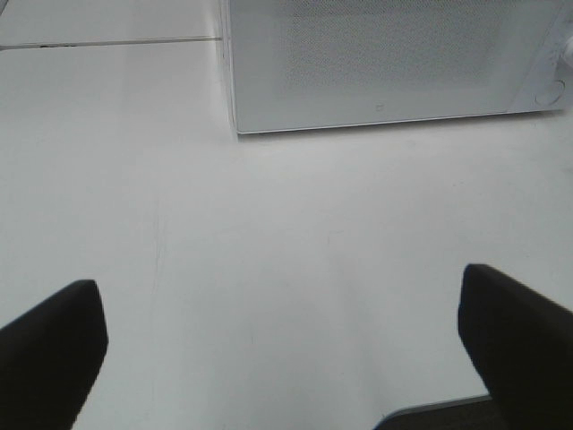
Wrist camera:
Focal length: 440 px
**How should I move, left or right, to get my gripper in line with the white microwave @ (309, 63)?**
right

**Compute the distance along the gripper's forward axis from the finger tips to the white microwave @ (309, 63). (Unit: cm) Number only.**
39

